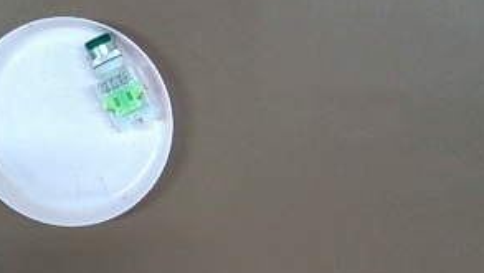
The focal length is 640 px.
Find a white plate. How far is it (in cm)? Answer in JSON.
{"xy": [45, 148], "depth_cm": 57.8}
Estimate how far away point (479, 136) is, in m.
0.567
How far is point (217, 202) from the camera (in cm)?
58.3
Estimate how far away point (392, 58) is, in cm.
55.9
